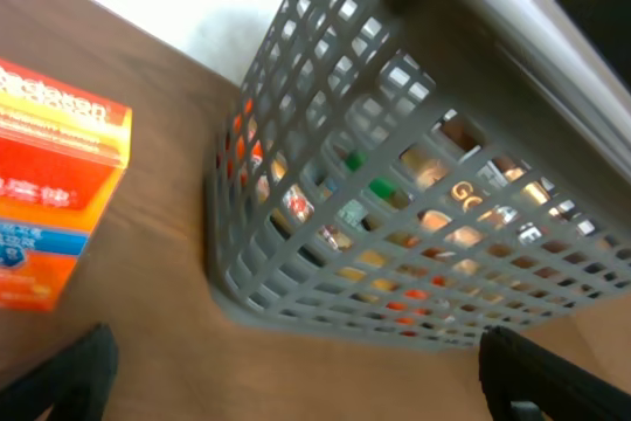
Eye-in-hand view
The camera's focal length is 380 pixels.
1. wrist cam: the orange box at <27, 138> above or below the jaws' center line, how far
(in meters) Digits only. Positive means down.
-0.033
2. Quick sanity check: is the basket at <408, 229> closer than 0.3 m to the end effector tips? Yes or no?
Yes
3. How far do I need to slide sideways to line up with the orange box at <27, 138> (meters)? Digits only. Count left as positive.
0.105
4. Looking down the gripper's axis, how far ahead of the tips is the orange box at <27, 138> (meters)? Digits only.
0.072
